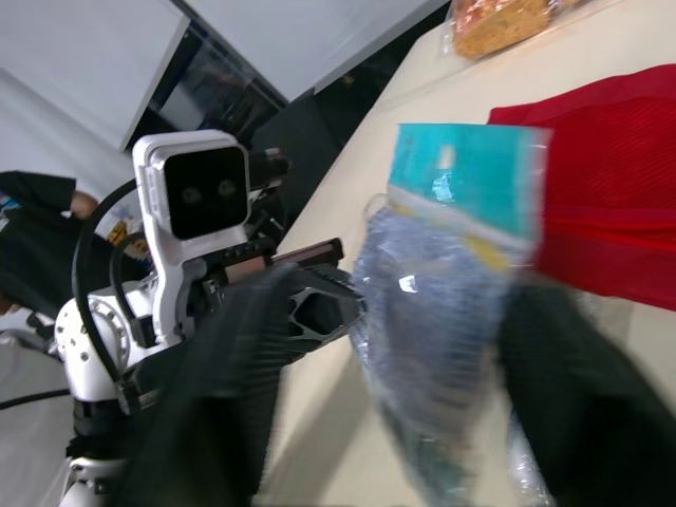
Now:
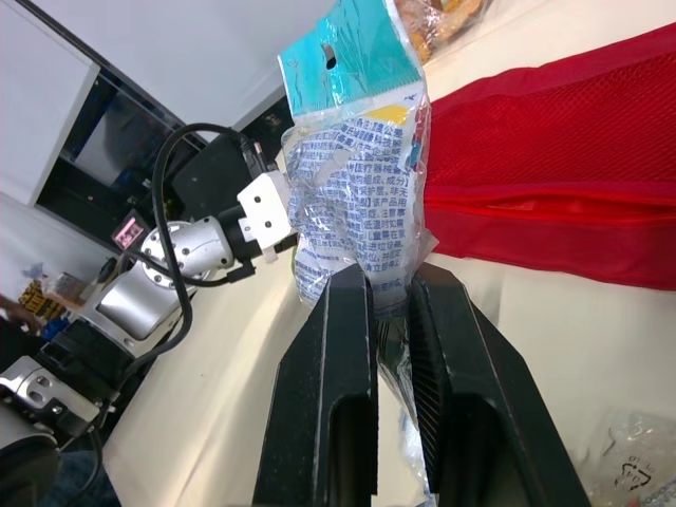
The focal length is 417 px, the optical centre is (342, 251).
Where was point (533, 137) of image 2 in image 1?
out of view
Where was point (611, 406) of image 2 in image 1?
out of view
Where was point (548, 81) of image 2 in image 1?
out of view
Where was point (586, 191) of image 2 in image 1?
out of view
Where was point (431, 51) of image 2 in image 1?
[547, 20]
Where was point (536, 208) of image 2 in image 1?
out of view
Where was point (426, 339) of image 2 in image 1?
on the gripper
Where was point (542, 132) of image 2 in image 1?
out of view
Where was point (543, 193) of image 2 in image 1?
out of view
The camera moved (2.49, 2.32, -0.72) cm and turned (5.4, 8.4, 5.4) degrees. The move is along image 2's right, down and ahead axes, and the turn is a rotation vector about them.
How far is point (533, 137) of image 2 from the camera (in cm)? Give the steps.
Same point in image 1: out of view, so can't triangulate
Estimated depth ~ 29.3 cm
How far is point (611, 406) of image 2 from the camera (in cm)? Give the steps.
Same point in image 1: out of view, so can't triangulate
Estimated depth ~ 17.8 cm
